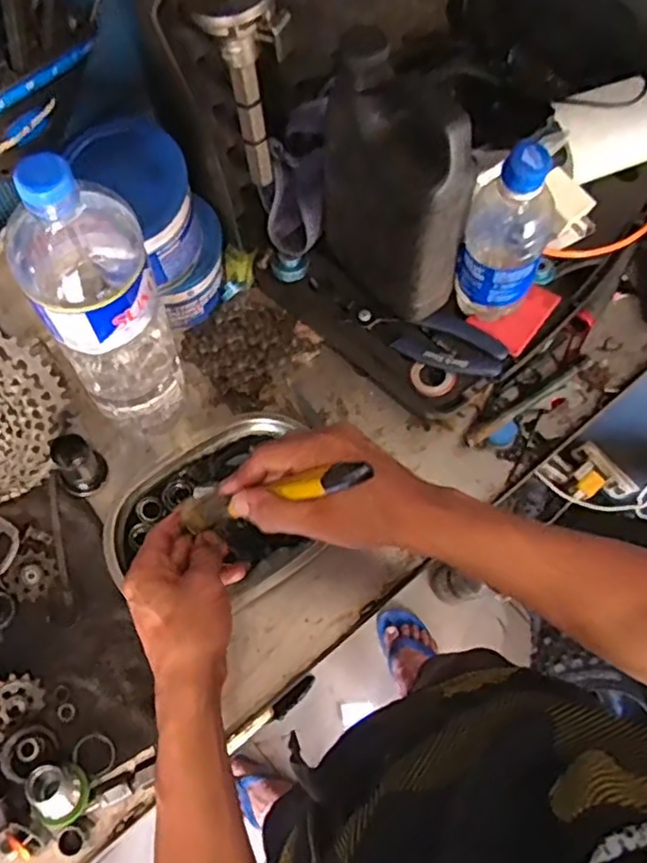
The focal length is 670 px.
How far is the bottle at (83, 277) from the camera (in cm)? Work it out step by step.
Opposite edges: (45, 151), (133, 431)
Real size ≈ 22.7 cm
Apparent size = sqrt((133 - 45)^2 + (431 - 151)^2) = 294 px
Depth = focal length * real size / apparent size = 670 * 22.7 / 294 = 51.7 cm
